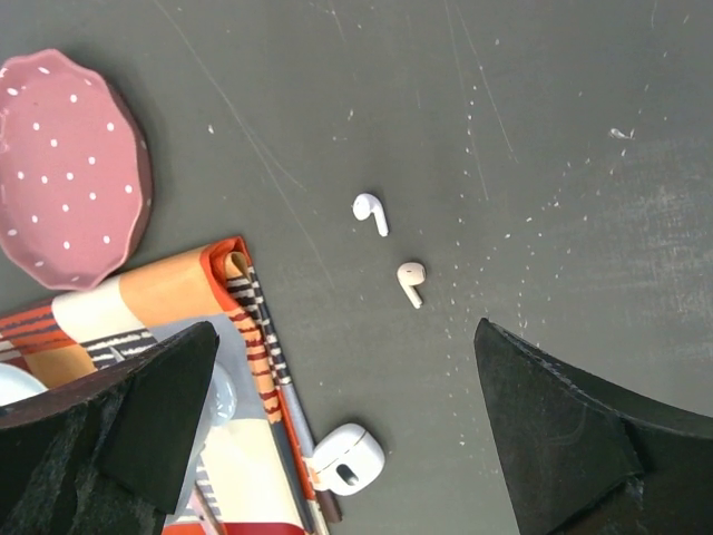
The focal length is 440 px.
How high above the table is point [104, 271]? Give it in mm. Its height is 15 mm.
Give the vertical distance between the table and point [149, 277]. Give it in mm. It's 24 mm up.
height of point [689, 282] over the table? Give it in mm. It's 0 mm up.
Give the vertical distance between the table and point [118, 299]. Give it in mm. It's 24 mm up.
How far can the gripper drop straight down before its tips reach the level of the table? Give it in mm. I'd estimate 154 mm.
